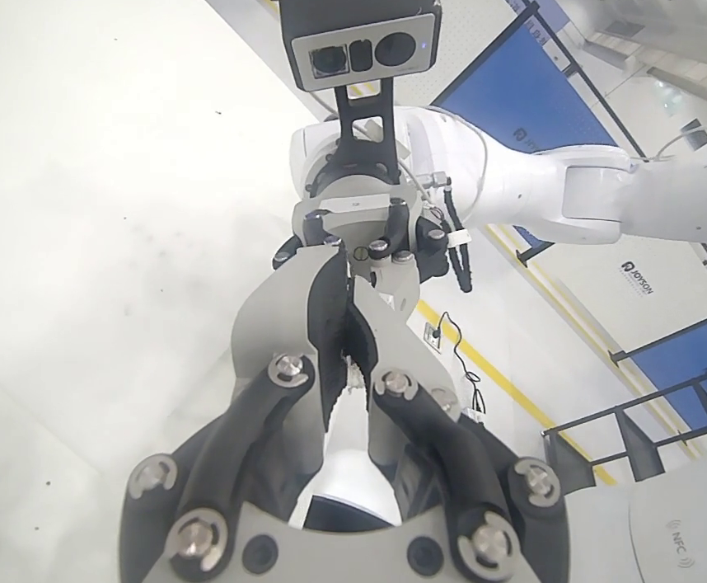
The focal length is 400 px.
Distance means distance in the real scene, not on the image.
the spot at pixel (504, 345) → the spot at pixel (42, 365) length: 252 cm
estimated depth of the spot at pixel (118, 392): 27 cm
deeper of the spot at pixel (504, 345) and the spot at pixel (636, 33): The spot at pixel (636, 33)
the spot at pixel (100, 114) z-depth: 37 cm
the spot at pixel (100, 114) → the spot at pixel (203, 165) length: 11 cm
